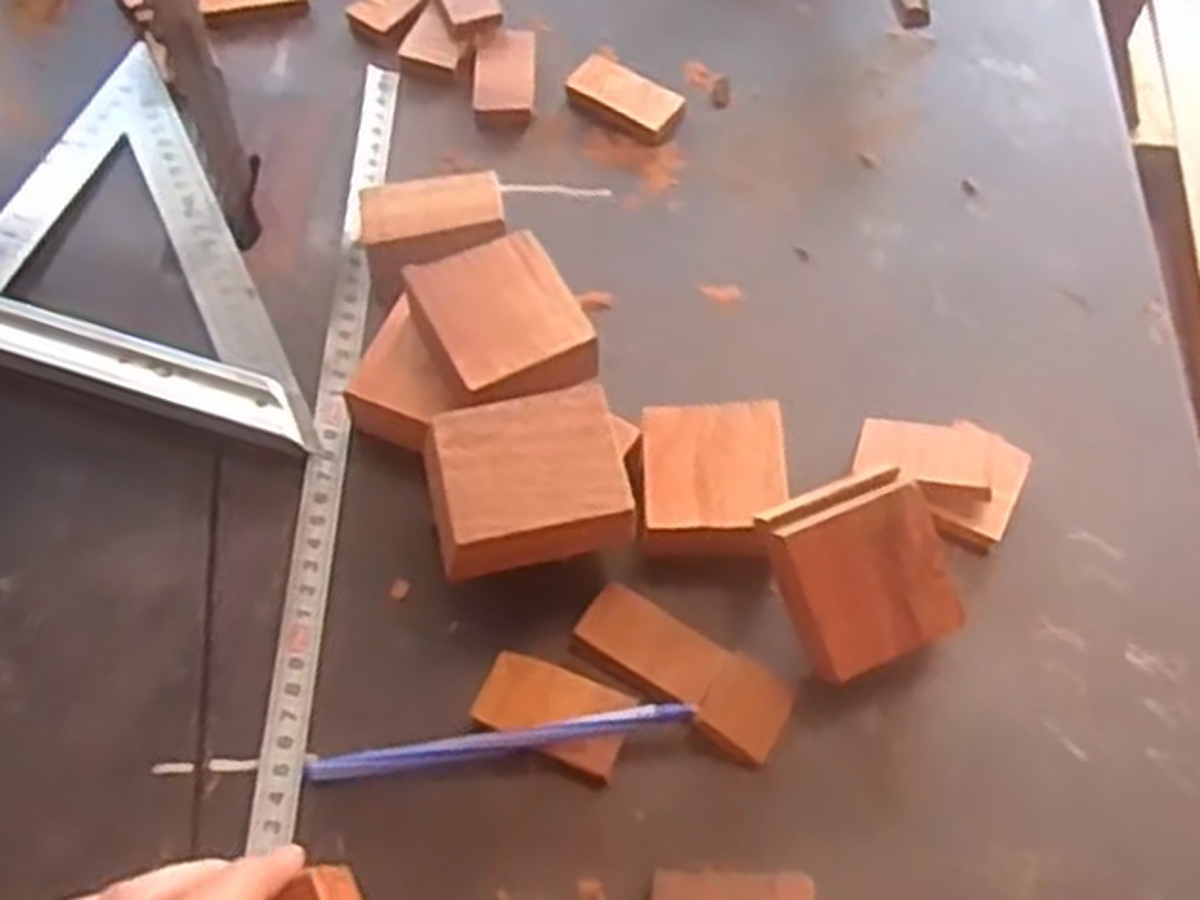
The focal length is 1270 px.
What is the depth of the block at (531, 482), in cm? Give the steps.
Edges: (430, 502), (623, 461)
Actual size across the line of sight ≈ 7.3 cm
Size in the image = √((623 - 430)² + (502 - 461)²) = 197 px
Distance from the camera = focal length · actual size / size in the image = 1270 · 7.3 / 197 = 47.1 cm
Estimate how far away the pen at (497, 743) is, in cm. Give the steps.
Edges: (302, 774), (694, 710)
Actual size across the line of sight ≈ 14.2 cm
Size in the image = √((694 - 302)² + (774 - 710)²) = 397 px
Distance from the camera = focal length · actual size / size in the image = 1270 · 14.2 / 397 = 45.4 cm
